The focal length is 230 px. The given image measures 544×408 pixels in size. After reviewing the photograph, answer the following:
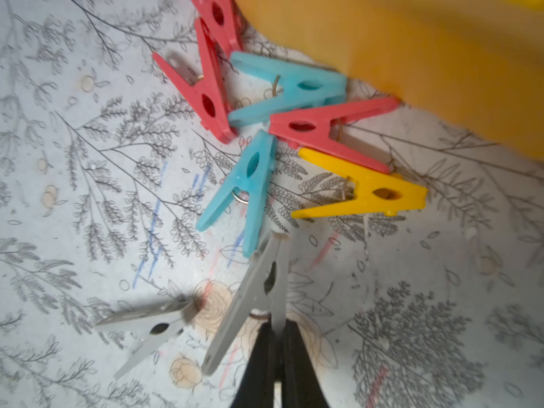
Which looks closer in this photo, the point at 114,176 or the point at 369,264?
the point at 369,264

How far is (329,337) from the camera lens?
0.373ft

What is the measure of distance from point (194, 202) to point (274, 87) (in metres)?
0.069

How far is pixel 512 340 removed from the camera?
3.87 inches

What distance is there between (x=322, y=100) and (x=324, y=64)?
1.8 centimetres

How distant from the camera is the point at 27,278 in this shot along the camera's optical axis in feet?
0.488

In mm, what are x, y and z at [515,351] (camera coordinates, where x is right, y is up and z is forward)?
(108, -61, 98)

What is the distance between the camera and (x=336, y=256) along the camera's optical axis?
0.112 meters

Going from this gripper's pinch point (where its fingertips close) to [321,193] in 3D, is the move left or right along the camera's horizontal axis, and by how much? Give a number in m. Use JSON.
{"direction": "right", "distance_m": 0.021}

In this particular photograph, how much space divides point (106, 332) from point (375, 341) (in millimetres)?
152

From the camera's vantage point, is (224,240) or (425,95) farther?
(224,240)

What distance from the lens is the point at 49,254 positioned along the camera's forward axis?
14.5cm

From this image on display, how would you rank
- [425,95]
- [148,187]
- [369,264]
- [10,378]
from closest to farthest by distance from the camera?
[425,95] → [369,264] → [148,187] → [10,378]

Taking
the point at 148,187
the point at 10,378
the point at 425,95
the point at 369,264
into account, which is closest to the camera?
the point at 425,95

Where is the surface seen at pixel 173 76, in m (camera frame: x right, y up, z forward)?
(-0.049, 0.060, 0.117)

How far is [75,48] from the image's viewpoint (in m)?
0.138

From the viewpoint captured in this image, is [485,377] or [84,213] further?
[84,213]

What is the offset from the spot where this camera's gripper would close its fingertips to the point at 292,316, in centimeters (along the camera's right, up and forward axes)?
(0.7, -0.3, 2.2)

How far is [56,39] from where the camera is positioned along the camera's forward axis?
14.0 centimetres

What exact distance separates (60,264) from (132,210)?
6.0cm

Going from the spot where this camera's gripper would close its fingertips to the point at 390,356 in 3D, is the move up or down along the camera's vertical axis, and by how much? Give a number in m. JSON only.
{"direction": "down", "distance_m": 0.018}

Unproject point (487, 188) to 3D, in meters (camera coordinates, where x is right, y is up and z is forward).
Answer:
(0.096, 0.006, 0.099)

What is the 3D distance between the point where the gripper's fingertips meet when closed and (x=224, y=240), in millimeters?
51

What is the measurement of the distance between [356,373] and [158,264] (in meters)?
0.117

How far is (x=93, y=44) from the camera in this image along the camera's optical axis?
5.34 inches

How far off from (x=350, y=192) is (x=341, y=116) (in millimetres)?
33

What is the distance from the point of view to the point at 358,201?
0.325 ft
